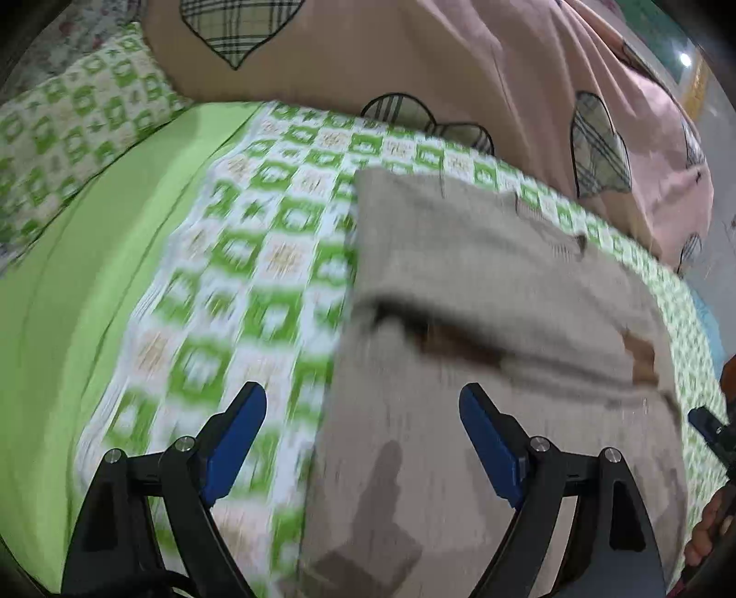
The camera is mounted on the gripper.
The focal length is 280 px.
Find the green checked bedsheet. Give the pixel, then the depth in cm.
(258, 239), 20.8 centimetres
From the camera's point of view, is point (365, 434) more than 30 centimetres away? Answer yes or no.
no
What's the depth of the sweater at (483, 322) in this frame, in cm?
~16.6 centimetres
